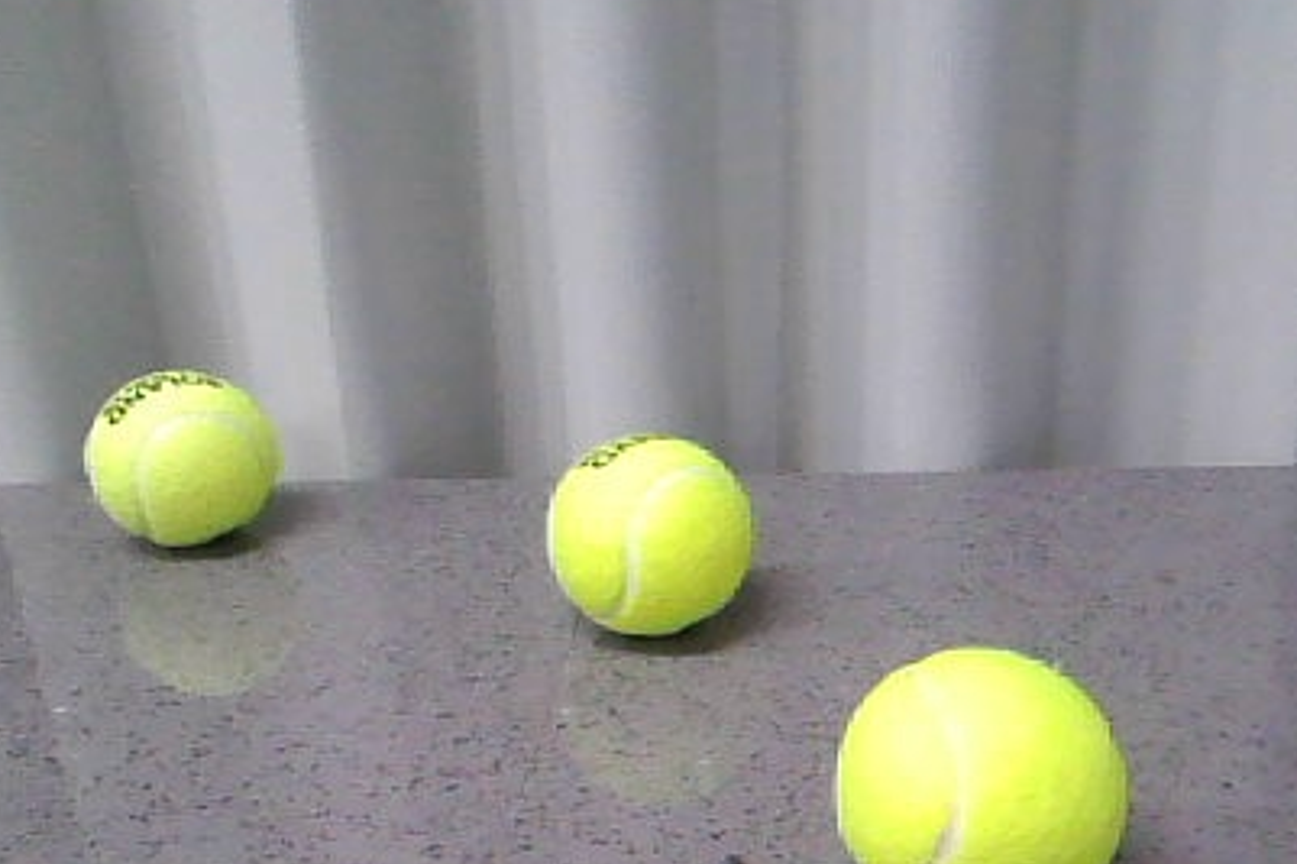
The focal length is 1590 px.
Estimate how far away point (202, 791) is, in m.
0.459
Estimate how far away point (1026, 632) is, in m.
0.532
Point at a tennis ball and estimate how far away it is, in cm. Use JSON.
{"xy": [981, 775], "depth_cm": 35.1}
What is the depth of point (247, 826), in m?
0.439
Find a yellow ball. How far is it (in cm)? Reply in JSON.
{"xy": [651, 522], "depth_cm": 50.2}
